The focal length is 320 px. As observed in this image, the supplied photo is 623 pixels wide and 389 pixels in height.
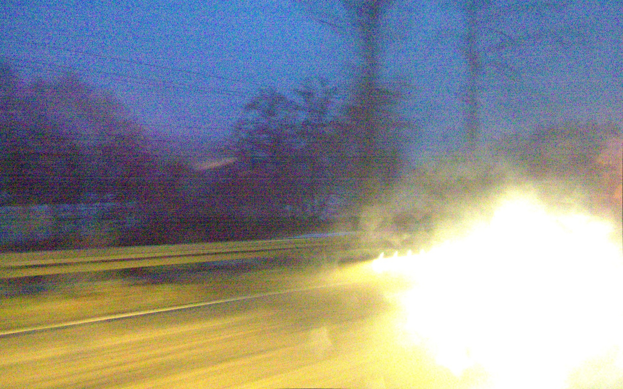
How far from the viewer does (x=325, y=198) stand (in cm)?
5220

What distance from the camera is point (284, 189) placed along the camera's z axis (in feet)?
134

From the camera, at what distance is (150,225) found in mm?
34138

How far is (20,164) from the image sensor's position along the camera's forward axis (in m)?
33.6

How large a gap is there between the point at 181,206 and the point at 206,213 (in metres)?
2.62

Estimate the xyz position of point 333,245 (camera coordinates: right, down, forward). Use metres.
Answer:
(0.41, 0.96, 6.52)

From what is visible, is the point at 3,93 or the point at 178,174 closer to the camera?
the point at 3,93

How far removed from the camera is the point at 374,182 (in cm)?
1142

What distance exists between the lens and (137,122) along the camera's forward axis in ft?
128

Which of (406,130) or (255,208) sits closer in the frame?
(406,130)

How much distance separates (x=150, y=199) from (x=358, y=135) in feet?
85.6

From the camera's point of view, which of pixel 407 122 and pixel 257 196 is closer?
pixel 407 122

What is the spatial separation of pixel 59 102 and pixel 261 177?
2267 centimetres

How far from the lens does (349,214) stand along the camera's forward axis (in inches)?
470

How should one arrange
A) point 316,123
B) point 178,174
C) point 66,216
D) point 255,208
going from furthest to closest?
point 178,174 → point 66,216 → point 255,208 → point 316,123

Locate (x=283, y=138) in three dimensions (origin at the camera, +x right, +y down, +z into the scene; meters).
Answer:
(-3.43, -6.29, 35.85)

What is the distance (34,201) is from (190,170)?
59.2 ft

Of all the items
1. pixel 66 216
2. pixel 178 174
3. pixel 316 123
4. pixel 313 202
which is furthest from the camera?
pixel 313 202

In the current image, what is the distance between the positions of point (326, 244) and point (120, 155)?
39046mm

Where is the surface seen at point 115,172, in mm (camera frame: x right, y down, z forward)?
(-24680, -2955, 39762)

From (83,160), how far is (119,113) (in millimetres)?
6545

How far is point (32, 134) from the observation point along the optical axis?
33.2 m

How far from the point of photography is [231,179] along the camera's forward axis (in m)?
33.7
